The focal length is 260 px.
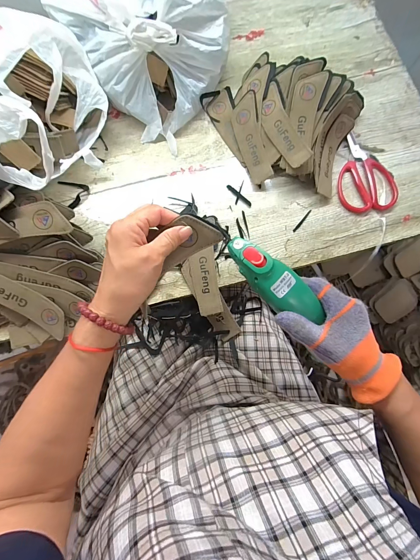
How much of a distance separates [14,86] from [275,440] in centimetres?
54.9

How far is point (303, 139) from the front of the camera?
428mm

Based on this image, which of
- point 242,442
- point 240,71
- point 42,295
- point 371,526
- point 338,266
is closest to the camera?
point 371,526

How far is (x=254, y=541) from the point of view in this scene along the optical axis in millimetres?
150

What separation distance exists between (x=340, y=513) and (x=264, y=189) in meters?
0.428

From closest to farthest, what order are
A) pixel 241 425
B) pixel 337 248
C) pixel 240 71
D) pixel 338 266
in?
pixel 241 425 → pixel 337 248 → pixel 240 71 → pixel 338 266

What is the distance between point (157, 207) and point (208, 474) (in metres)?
0.240

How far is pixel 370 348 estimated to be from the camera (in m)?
0.264

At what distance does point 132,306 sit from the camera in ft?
0.806

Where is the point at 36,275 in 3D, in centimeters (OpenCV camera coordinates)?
(-24.5, -0.7, 36.9)

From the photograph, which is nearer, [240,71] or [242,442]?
[242,442]

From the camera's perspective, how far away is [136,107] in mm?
448

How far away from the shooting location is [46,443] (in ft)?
0.756

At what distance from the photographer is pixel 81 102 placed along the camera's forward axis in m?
0.436

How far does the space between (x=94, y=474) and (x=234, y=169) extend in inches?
20.32

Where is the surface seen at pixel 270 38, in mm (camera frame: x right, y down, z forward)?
(126, -505, 540)

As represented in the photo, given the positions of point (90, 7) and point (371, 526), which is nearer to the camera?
point (371, 526)

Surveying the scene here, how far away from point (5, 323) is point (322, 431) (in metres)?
0.446

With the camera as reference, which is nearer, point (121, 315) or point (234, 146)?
point (121, 315)

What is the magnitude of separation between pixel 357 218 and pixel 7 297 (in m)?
0.560

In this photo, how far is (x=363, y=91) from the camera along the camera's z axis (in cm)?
51.5

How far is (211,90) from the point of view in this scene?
48.8cm

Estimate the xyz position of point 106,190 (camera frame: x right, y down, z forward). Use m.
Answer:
(-0.181, -0.155, 0.453)
